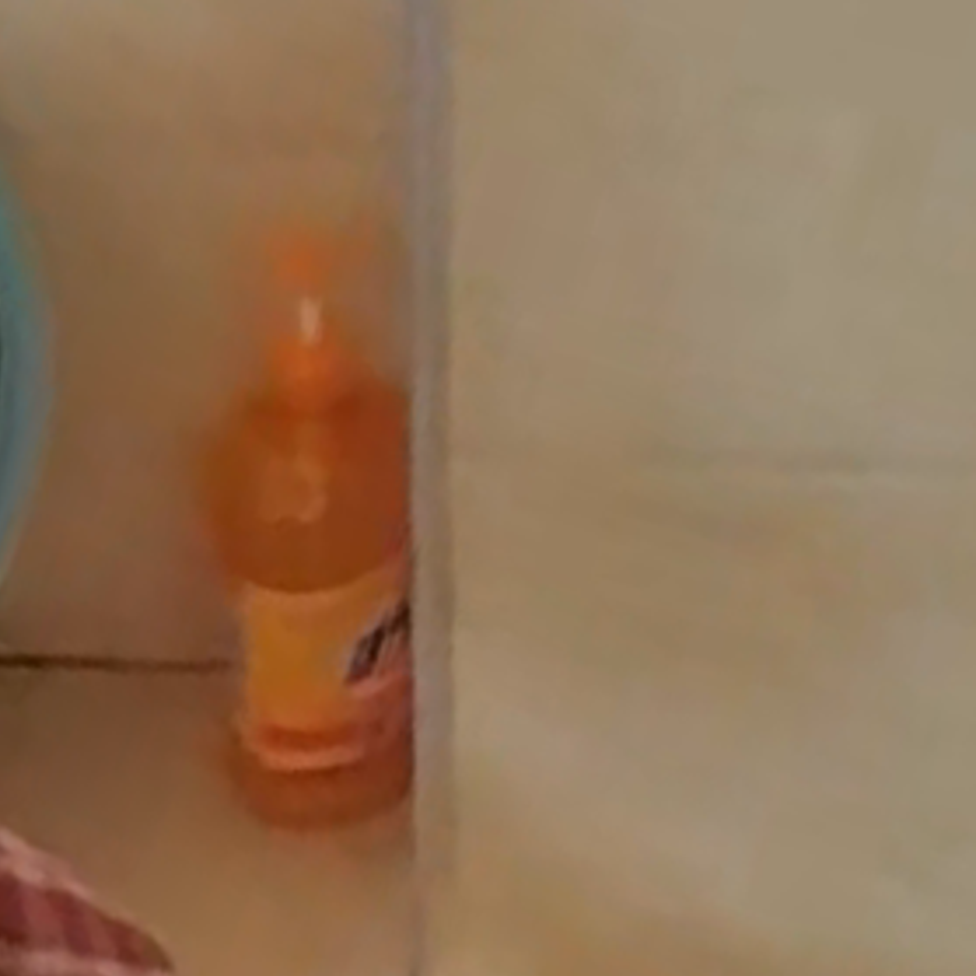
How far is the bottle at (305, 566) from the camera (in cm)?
101.3
